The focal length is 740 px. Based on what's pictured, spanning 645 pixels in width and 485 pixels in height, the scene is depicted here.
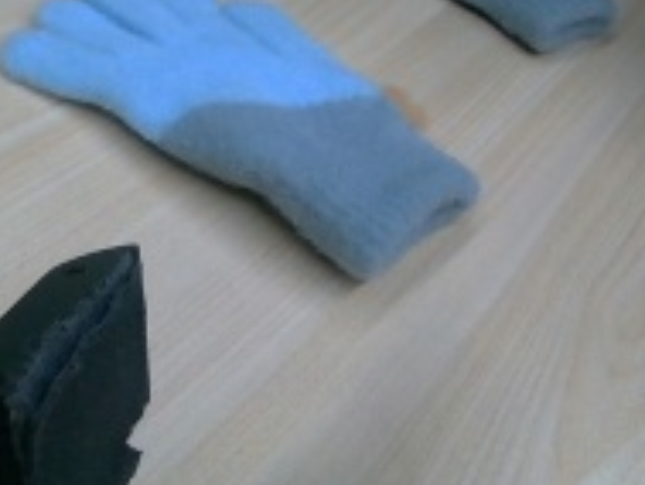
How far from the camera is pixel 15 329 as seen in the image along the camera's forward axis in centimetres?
7.4

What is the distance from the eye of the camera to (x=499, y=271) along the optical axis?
8.07 inches

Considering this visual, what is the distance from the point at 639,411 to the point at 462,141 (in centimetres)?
9.9

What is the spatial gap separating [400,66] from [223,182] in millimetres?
91

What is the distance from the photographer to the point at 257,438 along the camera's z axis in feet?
0.508

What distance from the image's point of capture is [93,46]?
0.211 metres

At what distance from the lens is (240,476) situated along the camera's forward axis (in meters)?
0.149

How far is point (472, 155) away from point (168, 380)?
0.411 feet

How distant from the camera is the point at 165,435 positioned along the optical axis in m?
0.150

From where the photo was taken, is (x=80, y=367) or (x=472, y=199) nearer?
(x=80, y=367)

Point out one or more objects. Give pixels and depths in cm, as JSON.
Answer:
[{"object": "plain glove", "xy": [247, 121], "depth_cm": 19.3}]

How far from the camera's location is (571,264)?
0.214 m

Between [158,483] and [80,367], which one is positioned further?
[158,483]

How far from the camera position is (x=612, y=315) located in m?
0.205

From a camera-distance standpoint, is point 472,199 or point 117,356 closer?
point 117,356

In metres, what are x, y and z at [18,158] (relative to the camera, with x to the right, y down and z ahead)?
(-0.076, -0.021, 0.186)

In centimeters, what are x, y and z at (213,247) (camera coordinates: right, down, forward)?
(-2.7, 0.1, 18.4)

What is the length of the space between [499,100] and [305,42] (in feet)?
0.239
